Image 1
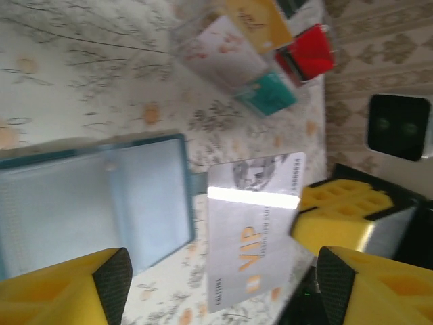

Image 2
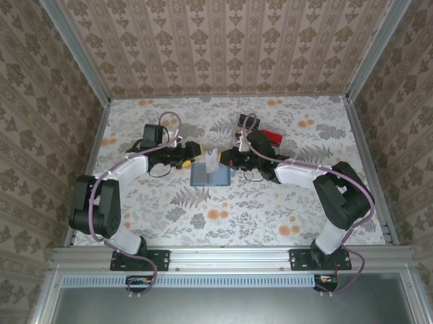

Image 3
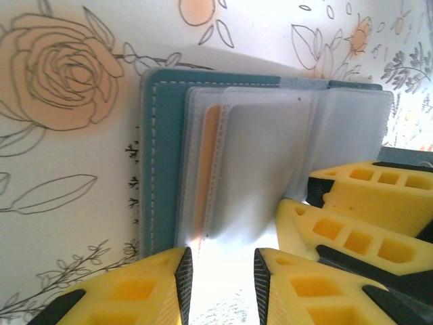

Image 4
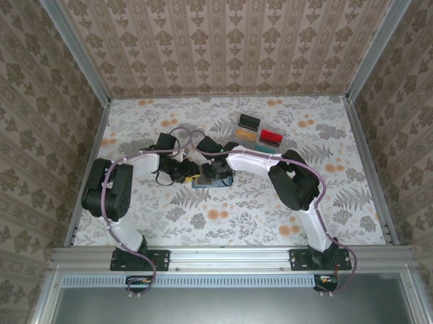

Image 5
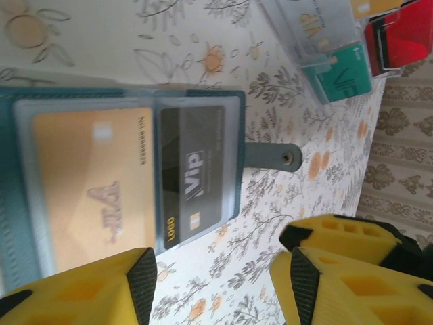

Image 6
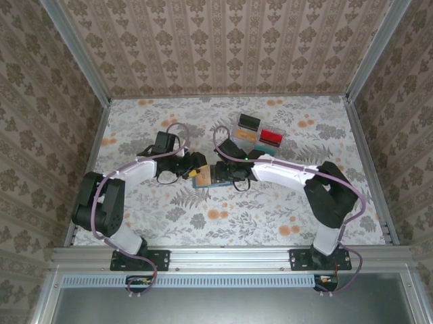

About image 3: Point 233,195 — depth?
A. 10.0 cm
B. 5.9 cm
A
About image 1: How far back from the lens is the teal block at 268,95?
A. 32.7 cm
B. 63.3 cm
A
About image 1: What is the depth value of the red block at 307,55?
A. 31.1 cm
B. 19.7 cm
A
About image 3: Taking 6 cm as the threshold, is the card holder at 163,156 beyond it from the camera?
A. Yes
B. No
A
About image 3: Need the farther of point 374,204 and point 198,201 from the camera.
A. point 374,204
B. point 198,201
A
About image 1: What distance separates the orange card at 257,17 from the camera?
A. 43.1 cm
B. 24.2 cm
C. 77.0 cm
B
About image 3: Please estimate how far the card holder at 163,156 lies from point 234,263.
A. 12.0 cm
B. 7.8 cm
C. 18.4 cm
B
